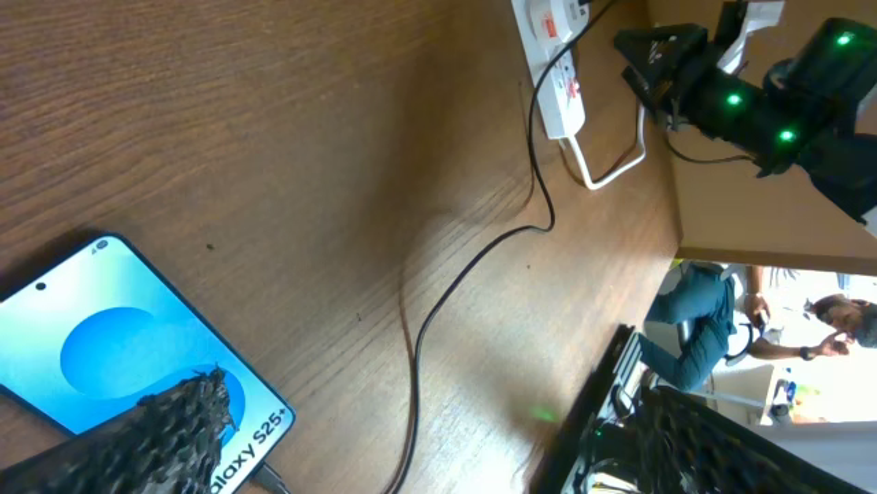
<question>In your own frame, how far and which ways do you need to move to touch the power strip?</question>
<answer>4.1 inches to the right; 3.1 inches up; 16.4 inches forward</answer>
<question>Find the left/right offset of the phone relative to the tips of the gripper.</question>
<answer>6.3 inches to the left</answer>
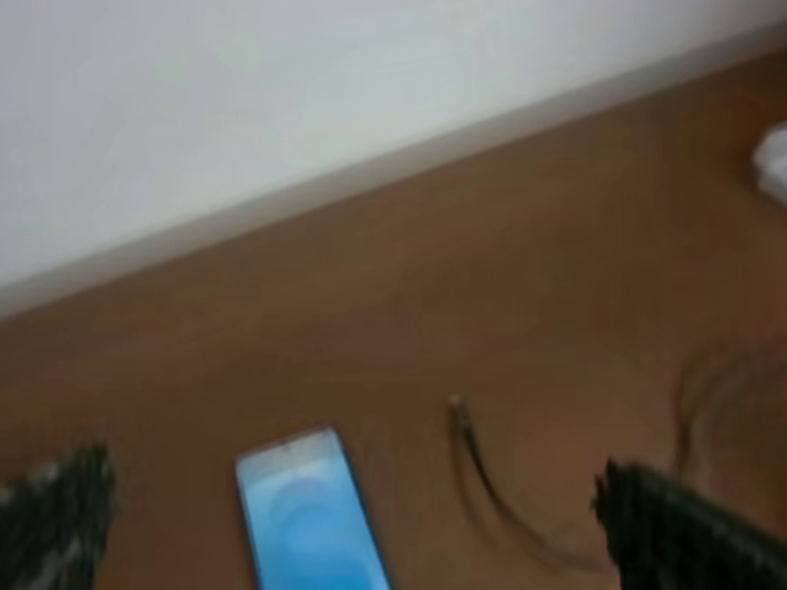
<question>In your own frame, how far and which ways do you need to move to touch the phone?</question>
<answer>1.4 inches to the left; 8.7 inches down; 6.6 inches forward</answer>
